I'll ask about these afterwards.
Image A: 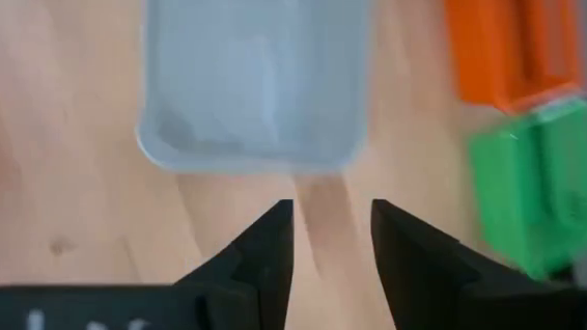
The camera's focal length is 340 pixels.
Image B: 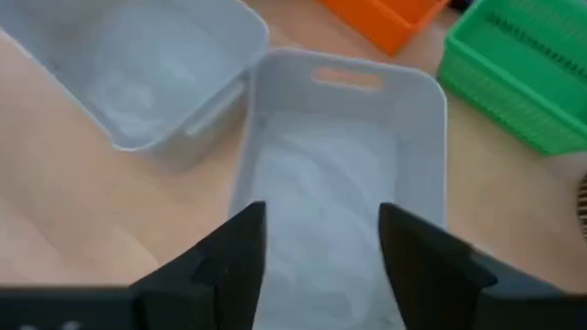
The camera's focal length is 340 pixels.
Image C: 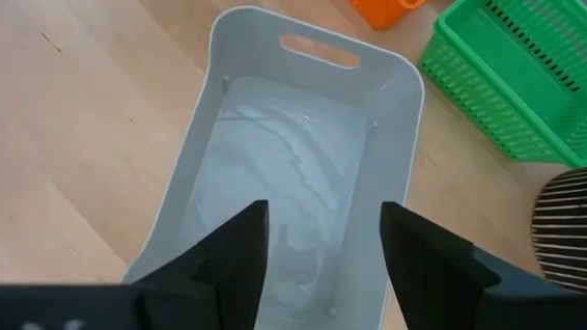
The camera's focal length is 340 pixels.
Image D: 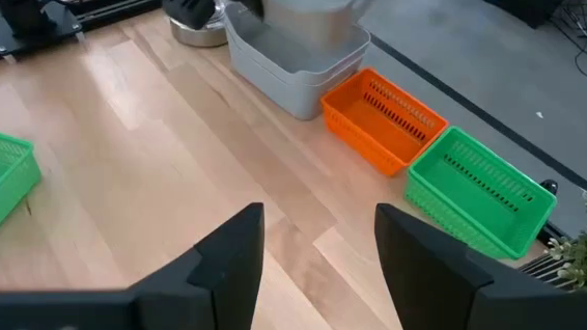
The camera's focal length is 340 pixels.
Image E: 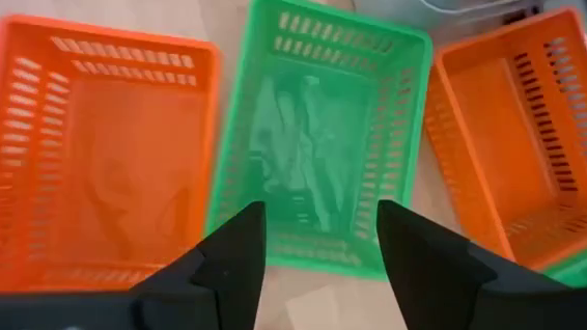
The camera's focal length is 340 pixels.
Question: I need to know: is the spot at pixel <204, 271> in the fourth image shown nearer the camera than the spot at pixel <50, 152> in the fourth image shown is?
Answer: yes

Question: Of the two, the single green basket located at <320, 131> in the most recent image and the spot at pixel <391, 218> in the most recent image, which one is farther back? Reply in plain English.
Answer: Farther: the single green basket located at <320, 131> in the most recent image

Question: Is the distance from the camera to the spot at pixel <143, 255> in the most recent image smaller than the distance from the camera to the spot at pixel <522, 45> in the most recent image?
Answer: yes

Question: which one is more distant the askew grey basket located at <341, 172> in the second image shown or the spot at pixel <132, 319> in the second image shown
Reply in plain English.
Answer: The farther one is the askew grey basket located at <341, 172> in the second image shown.

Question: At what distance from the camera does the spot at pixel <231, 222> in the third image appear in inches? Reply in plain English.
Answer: Its depth is about 3.4 in.

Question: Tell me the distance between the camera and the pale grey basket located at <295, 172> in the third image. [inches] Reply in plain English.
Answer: 10.6 in or so.

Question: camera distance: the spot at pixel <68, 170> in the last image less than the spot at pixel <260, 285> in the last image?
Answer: no

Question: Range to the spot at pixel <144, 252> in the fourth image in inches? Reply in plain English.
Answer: About 15.2 in from the camera.

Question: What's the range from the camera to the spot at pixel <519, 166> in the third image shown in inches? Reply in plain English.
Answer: I'd estimate 11.7 in.

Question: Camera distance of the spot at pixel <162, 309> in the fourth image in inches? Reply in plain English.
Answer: 1.5 in from the camera.

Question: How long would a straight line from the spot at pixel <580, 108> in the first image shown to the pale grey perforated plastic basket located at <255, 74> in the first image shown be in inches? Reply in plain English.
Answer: I'd say 13.3 in.

